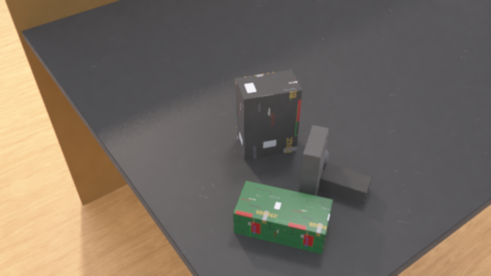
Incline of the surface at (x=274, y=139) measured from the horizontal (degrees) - 90 degrees
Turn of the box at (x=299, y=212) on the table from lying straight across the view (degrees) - 16 degrees
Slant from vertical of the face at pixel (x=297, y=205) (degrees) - 90 degrees
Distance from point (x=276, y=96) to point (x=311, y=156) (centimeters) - 14 centimetres
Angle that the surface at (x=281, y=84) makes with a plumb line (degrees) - 90 degrees
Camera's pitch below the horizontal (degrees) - 44 degrees
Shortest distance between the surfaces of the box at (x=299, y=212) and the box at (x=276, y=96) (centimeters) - 10 centimetres
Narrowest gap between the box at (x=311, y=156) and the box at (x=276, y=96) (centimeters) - 6 centimetres
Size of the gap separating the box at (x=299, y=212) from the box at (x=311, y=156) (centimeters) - 3 centimetres
